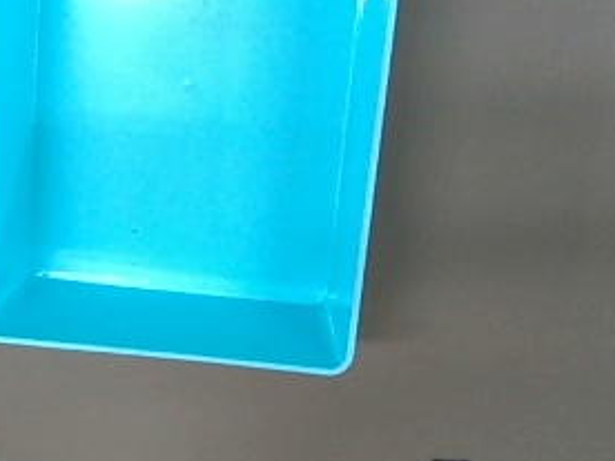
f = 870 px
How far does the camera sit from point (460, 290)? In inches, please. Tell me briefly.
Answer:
That's 25.1 in.
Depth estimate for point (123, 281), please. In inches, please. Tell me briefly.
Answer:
Roughly 24.6 in.
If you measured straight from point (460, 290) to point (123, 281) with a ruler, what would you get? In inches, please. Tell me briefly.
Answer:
Somewhere around 9.6 in.
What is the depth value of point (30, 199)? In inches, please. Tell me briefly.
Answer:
Roughly 23.5 in.
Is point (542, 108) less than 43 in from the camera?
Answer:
Yes.
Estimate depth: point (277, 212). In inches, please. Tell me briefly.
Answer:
It's about 24.3 in away.
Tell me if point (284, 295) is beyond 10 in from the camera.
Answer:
Yes.
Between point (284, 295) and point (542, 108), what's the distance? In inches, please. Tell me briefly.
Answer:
Around 8.8 in, point to point.
